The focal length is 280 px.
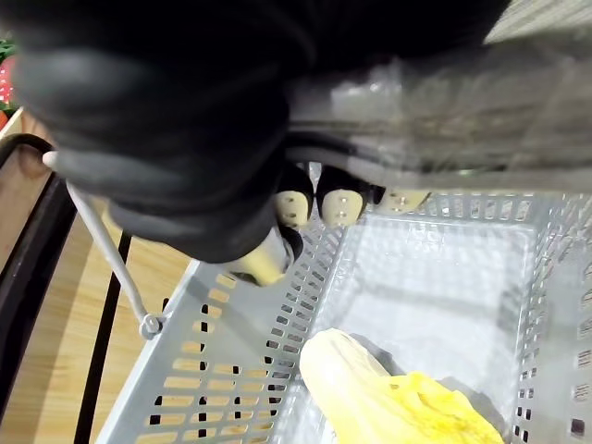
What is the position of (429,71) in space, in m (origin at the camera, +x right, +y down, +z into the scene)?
(0.027, -0.031, 0.054)

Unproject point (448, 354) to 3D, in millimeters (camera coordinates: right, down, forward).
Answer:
(147, 112, 257)

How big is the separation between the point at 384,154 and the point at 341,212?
0.03m

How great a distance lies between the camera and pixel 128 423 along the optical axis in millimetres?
163

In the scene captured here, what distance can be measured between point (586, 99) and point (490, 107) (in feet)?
0.05

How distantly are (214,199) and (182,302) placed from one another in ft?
0.47

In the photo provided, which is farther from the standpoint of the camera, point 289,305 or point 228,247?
point 289,305

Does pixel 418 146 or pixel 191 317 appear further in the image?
pixel 191 317

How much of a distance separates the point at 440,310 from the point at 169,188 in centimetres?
29.6

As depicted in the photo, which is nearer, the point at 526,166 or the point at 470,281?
the point at 526,166

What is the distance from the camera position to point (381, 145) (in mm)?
68

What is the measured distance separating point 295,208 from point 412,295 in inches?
9.84

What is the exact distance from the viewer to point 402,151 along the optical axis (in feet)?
0.22

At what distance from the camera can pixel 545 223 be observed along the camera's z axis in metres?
0.25

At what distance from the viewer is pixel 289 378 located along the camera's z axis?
29.6 centimetres

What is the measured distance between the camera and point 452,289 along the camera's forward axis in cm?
28.2

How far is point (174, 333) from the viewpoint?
0.590 feet

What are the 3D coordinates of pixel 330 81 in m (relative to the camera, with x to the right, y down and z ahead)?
(0.009, -0.033, 0.062)

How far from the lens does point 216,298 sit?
21.3 centimetres

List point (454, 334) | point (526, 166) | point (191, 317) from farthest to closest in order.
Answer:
point (454, 334), point (191, 317), point (526, 166)

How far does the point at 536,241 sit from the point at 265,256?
29.2 cm

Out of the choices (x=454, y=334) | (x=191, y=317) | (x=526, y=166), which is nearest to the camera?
(x=526, y=166)

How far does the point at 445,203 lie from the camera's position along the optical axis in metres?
0.30
